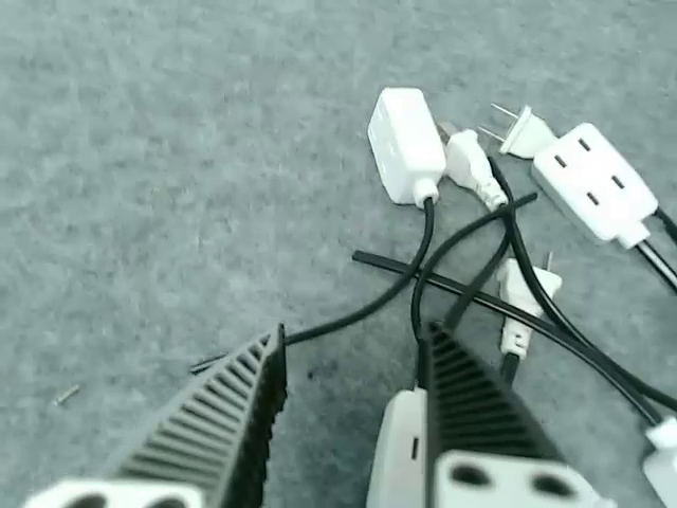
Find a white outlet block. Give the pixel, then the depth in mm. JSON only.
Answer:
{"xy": [595, 183], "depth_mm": 175}

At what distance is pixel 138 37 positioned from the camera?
0.19m

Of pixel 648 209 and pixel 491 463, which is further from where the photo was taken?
pixel 648 209

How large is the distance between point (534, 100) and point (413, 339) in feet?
0.39

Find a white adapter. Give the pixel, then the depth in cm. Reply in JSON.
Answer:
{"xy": [404, 144], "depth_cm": 16.9}

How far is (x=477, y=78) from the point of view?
20.5 cm

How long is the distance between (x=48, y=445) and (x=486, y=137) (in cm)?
18.8

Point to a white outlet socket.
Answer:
[397,456]

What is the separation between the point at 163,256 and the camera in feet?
0.54

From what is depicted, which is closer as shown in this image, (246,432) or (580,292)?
(246,432)

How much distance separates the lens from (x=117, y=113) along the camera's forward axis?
0.592 feet

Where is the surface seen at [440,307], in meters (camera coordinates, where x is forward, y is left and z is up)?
(0.168, -0.039, -0.020)

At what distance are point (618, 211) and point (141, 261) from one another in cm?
16.9

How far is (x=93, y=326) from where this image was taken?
0.508 ft

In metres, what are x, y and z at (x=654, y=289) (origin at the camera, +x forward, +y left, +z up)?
(0.178, -0.120, -0.014)

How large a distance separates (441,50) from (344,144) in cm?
6.5

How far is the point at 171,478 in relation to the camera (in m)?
0.07

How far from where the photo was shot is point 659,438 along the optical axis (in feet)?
0.50

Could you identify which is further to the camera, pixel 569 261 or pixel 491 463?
pixel 569 261

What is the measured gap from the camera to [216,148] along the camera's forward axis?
181 millimetres
